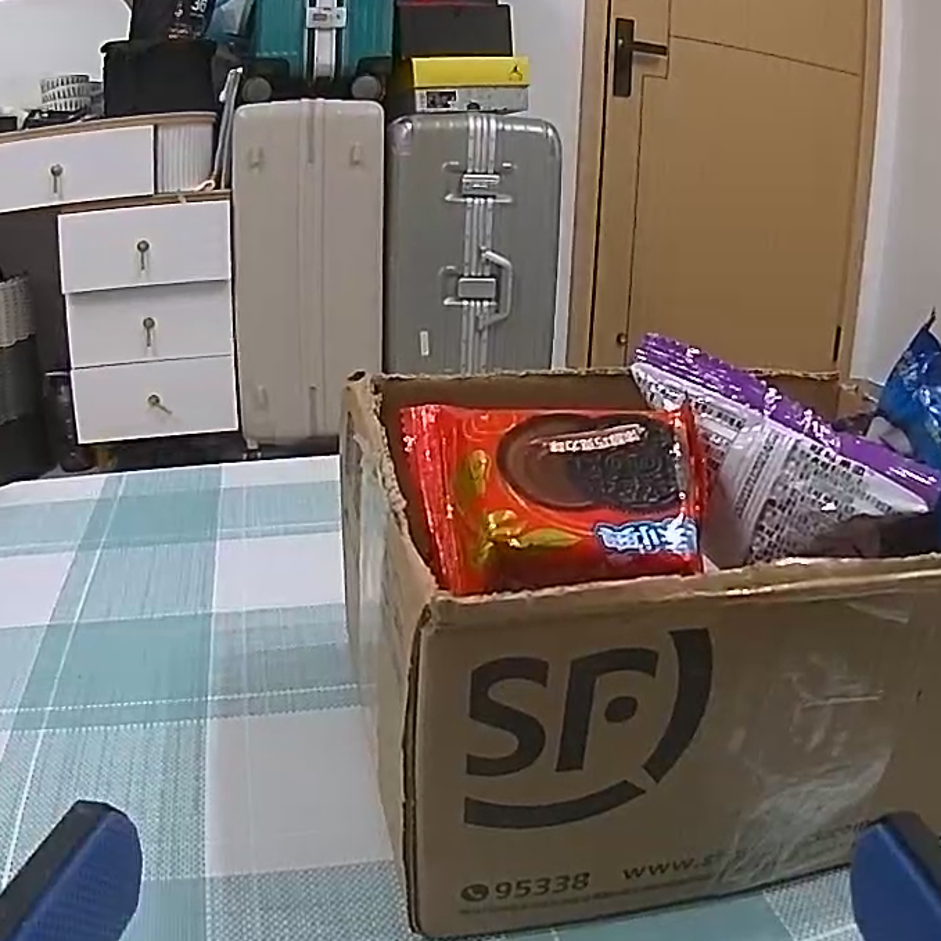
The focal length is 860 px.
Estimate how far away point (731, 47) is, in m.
2.108
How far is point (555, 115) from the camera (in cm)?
208.8
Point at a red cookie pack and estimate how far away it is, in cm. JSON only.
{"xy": [530, 500], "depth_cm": 18.6}
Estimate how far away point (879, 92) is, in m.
2.273
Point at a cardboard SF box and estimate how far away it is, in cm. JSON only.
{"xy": [629, 744], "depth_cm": 18.2}
